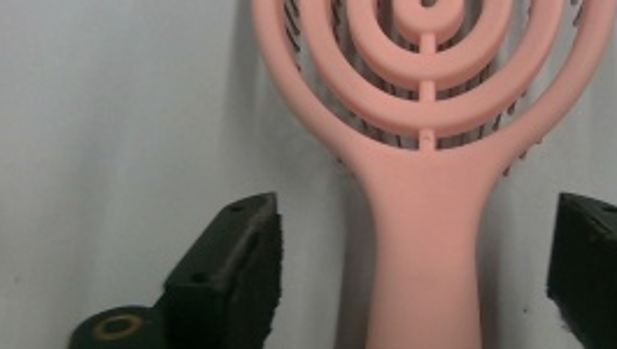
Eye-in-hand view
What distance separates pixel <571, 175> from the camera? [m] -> 0.121 metres
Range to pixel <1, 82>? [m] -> 0.153 metres
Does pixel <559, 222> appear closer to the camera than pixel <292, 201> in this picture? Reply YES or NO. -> YES
